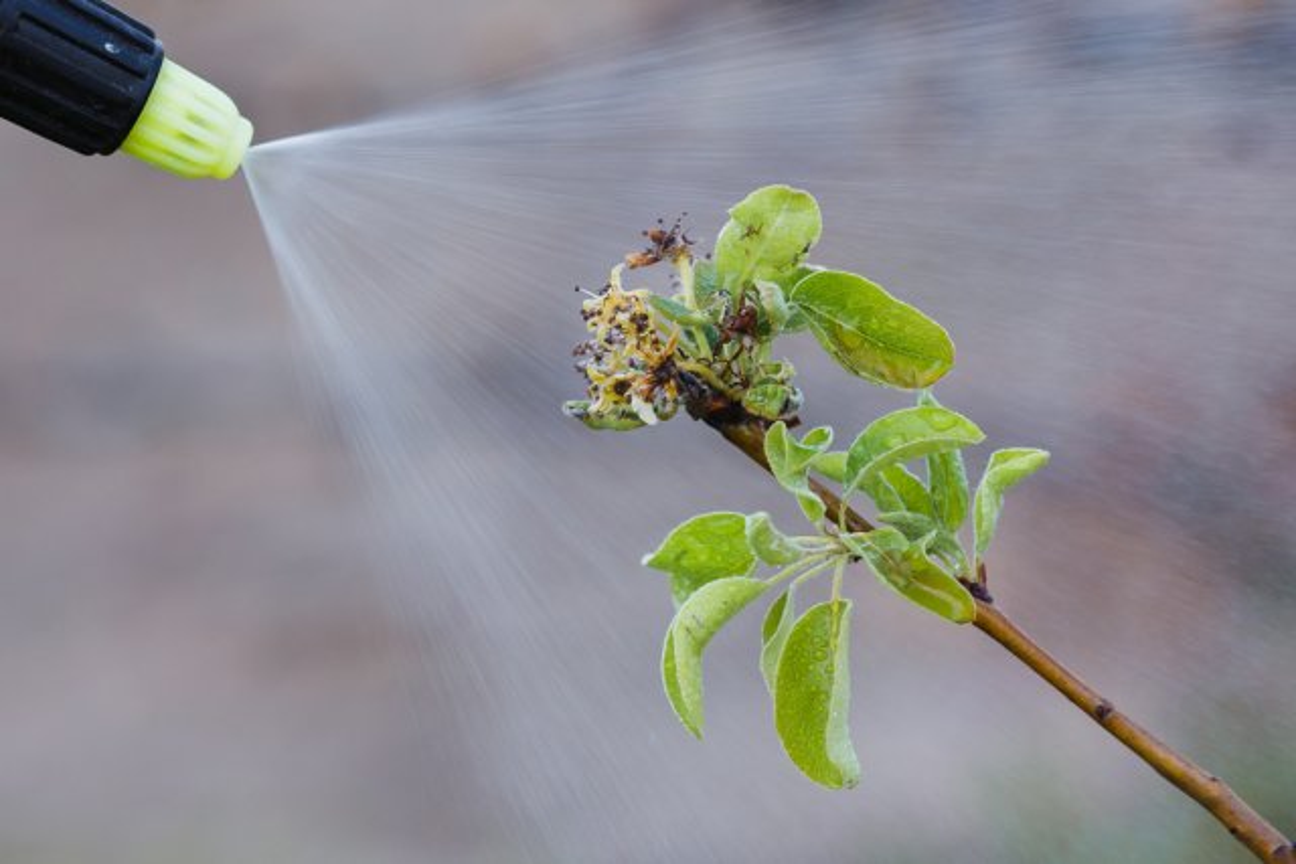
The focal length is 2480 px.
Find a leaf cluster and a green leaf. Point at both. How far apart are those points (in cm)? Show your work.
Leaf cluster: at (768, 397), depth: about 40.1 cm
Green leaf: at (817, 697), depth: about 40.0 cm
Gap across the image: about 4.9 cm
Depth gap = 40.1 - 40.0 = 0.1 cm
Total distance = sqrt(gap across the image^2 + depth gap^2) = sqrt(4.9^2 + 0.1^2) = 4.9 cm
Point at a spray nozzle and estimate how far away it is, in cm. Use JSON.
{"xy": [189, 128], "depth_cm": 55.9}
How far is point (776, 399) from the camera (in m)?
0.401
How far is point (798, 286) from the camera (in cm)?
40.1
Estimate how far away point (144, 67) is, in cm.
54.9
